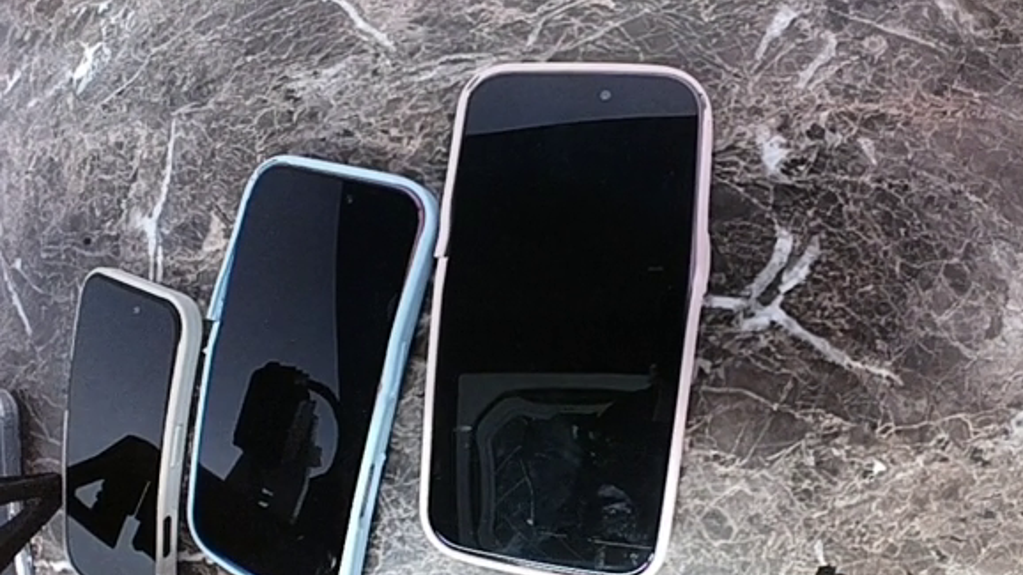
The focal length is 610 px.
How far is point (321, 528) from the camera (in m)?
0.181
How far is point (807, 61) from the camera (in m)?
0.167
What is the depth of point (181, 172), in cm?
21.2
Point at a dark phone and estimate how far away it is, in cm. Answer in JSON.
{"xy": [563, 298], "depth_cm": 16.8}
